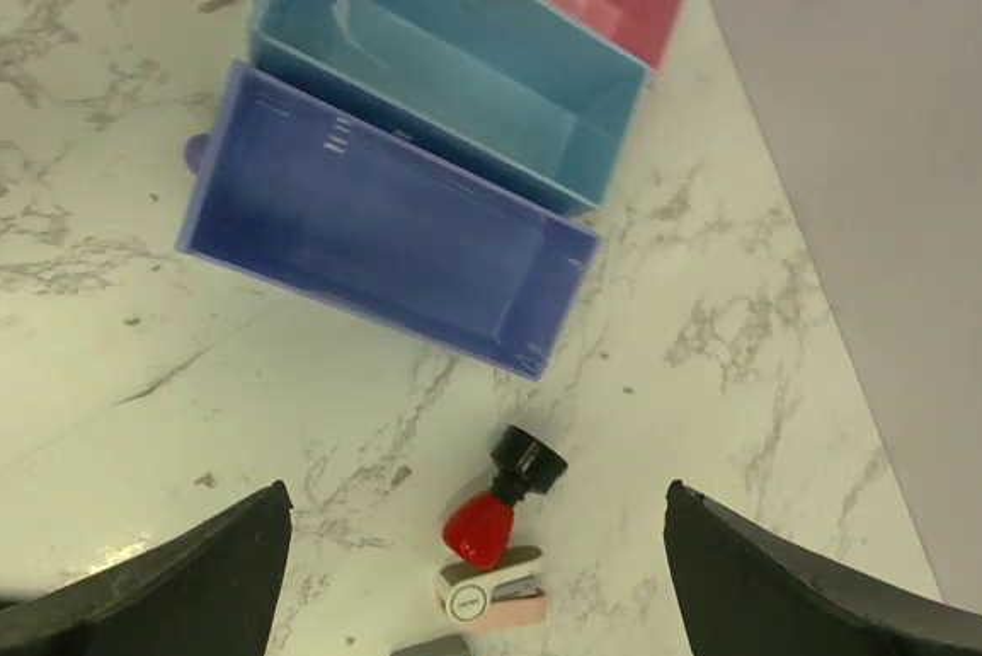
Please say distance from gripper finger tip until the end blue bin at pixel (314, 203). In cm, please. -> Approx. 24.0 centimeters
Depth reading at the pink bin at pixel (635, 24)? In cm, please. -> Approx. 38.8 centimeters
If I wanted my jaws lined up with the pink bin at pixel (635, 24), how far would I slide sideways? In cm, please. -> Right by 9.4 centimeters
